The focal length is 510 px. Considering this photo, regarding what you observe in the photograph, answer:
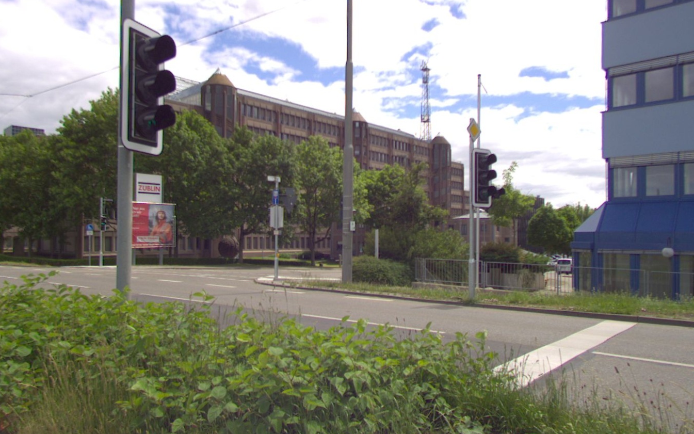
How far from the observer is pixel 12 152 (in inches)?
1805

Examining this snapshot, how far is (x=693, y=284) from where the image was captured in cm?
2299

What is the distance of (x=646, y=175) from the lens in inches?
828

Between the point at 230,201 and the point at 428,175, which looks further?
the point at 230,201

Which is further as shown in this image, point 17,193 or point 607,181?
point 17,193

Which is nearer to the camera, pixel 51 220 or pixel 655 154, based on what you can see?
pixel 655 154

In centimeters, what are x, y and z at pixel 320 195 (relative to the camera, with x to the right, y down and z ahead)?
(-271, -202, 5038)

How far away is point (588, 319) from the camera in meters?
9.45

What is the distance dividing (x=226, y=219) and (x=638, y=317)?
3320cm

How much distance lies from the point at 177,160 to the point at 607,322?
38500 millimetres

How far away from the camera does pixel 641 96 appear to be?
21.3 meters

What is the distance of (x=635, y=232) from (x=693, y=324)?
40.3 feet

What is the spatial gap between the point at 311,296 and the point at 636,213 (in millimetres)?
14138

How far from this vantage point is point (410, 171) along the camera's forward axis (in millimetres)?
24061

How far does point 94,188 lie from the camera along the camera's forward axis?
1609 inches

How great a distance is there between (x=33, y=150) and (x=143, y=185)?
1375 centimetres

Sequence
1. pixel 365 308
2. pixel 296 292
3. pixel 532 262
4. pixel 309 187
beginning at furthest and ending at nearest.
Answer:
pixel 309 187
pixel 532 262
pixel 296 292
pixel 365 308

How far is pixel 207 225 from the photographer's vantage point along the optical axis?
4040cm

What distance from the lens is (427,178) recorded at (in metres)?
24.2

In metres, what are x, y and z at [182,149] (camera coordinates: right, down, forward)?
(-15.17, -6.05, 46.74)

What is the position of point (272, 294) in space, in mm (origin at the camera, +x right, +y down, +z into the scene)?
(-2043, 2075, 13986)

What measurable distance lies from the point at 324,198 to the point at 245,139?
859cm

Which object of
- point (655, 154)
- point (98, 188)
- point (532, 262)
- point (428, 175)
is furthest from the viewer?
point (98, 188)
